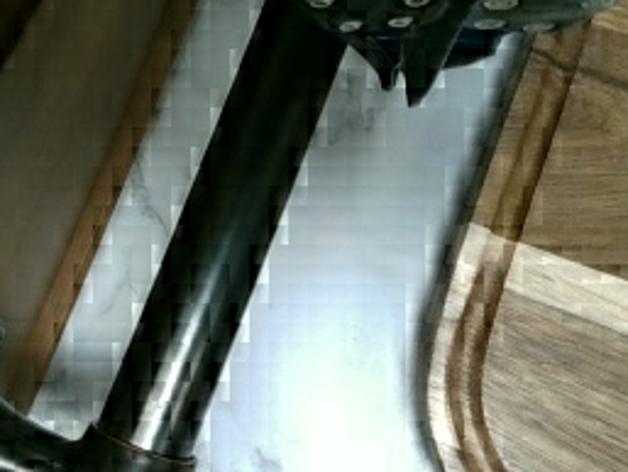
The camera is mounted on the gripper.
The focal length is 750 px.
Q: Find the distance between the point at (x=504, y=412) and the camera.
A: About 22.9 cm from the camera.
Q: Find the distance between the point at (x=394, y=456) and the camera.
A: About 23.2 cm from the camera.
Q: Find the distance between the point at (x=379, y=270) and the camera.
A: About 23.9 cm from the camera.
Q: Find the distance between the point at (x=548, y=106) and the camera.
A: About 24.0 cm from the camera.
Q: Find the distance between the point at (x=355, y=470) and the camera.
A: About 23.1 cm from the camera.
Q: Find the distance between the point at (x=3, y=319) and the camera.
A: About 19.2 cm from the camera.
